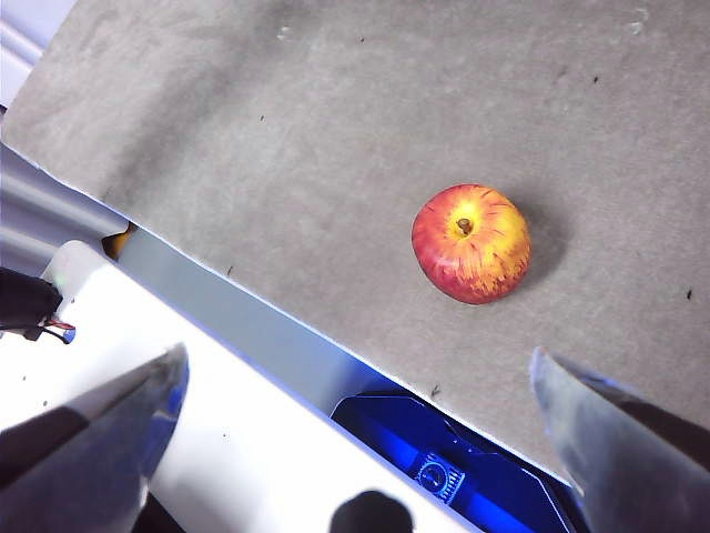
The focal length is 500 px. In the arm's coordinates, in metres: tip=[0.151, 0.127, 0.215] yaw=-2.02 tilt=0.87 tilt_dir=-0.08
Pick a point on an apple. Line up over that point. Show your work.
Apple: pixel (472, 243)
Going straight down, the gripper lands at: (495, 436)
Error right in the picture ≈ 0.008 m, after correcting for the viewing angle (in raw pixels, the point is left of the landing spot)
Error up in the picture ≈ 0.101 m
Picture right, in the arm's axes = (cos(yaw), sin(yaw)) = (cos(-2.02), sin(-2.02)) = (-0.434, -0.901)
Picture up, in the arm's axes = (-sin(yaw), cos(yaw)) = (0.901, -0.434)
Move = error right · picture right + error up · picture up = 0.008 · (-0.434, -0.901) + 0.101 · (0.901, -0.434) = (0.088, -0.051) m
Goal = tip + move = (0.151, 0.127) + (0.088, -0.051) = (0.239, 0.076) m
Length of the move = √(0.088² + (-0.051)²) = 0.102 m
Lined up already (within 0.02 m)? 0.102 ≥ 0.02, so no
